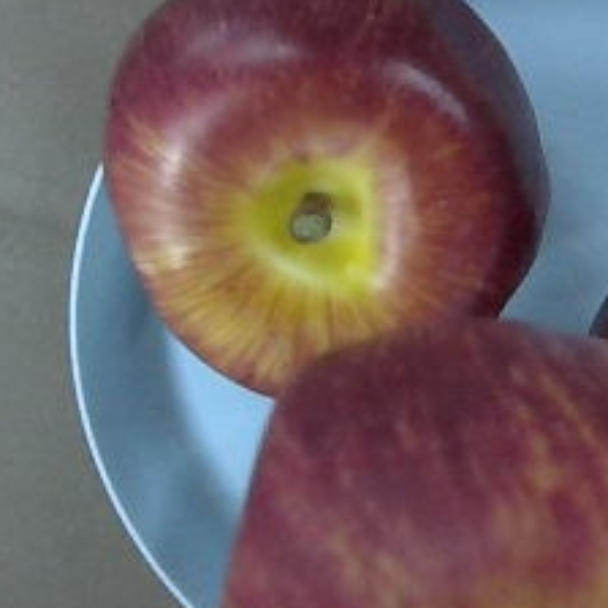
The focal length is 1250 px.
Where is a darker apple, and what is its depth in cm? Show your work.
Position in the image: (329, 180)
Opposite edges: (121, 224), (520, 80)
Apparent size = √((520 − 121)² + (224 − 80)²) = 424 px
Real size ≈ 7.0 cm
Distance = focal length × real size ÷ apparent size = 1250 × 7.0 ÷ 424 = 20.6 cm
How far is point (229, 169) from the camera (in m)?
0.197
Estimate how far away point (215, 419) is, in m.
0.281
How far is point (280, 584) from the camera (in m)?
0.115
